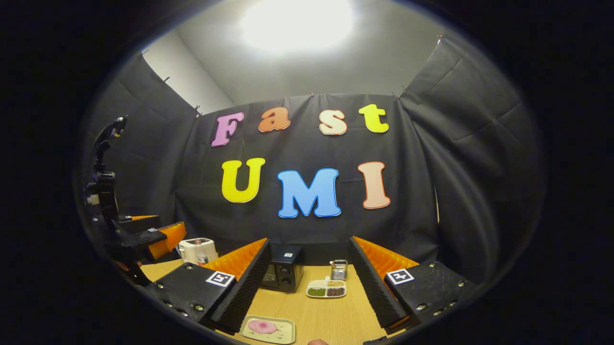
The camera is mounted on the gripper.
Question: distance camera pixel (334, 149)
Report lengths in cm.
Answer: The z-distance from the camera to pixel (334, 149) is 86.4 centimetres.

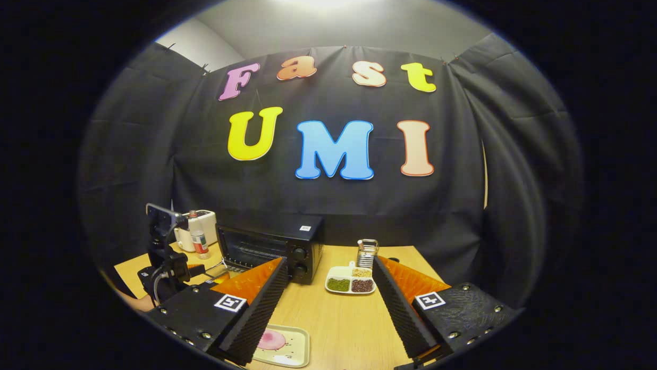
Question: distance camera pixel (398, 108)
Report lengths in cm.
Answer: The z-distance from the camera to pixel (398, 108) is 66.4 centimetres.

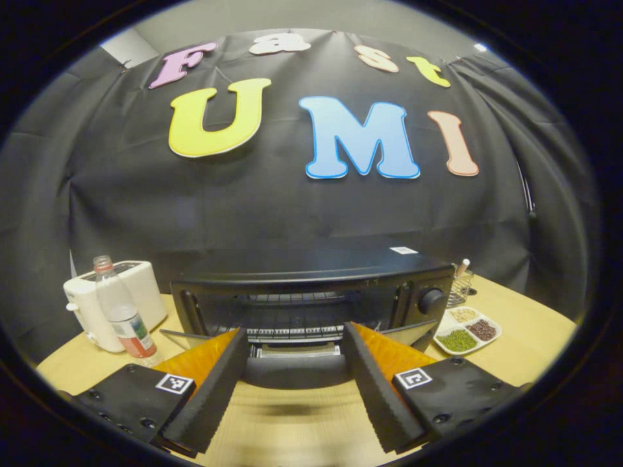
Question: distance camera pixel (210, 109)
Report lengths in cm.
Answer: The z-distance from the camera to pixel (210, 109) is 49.7 centimetres.

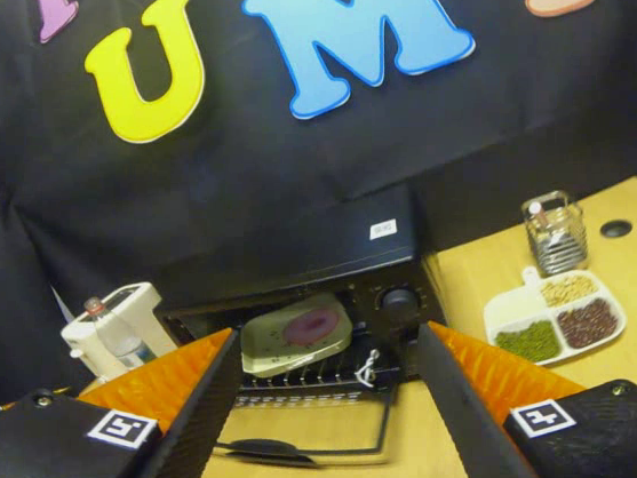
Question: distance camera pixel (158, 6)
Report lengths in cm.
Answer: The z-distance from the camera to pixel (158, 6) is 53.3 centimetres.

